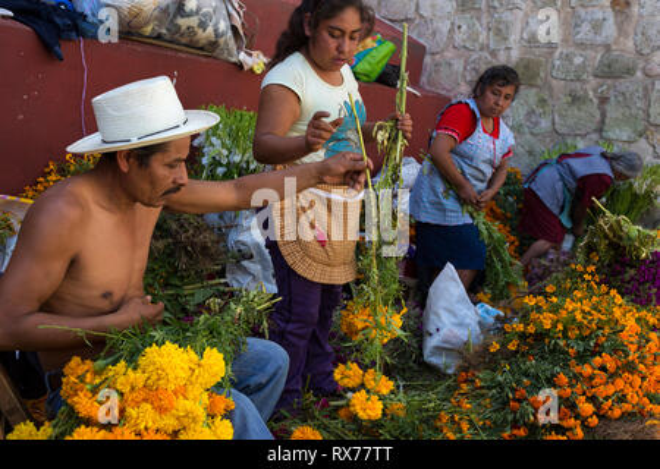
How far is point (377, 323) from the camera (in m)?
2.15
